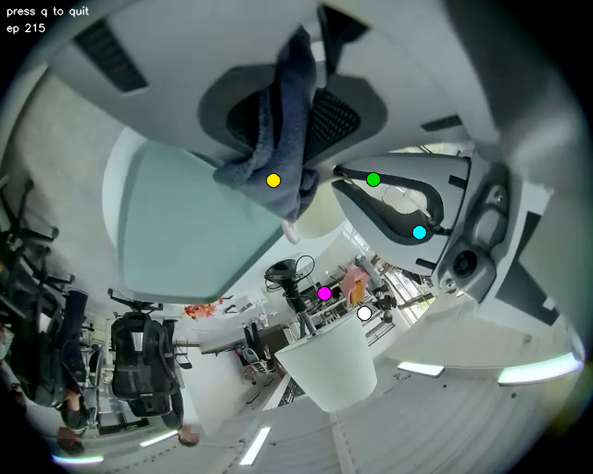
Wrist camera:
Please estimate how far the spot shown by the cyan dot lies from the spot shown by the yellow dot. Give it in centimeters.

11.5

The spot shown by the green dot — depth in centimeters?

9.3

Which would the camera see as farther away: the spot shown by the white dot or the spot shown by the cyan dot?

spot shown by the white dot

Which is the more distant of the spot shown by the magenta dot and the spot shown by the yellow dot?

spot shown by the magenta dot

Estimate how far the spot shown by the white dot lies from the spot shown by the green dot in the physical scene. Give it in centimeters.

408.3

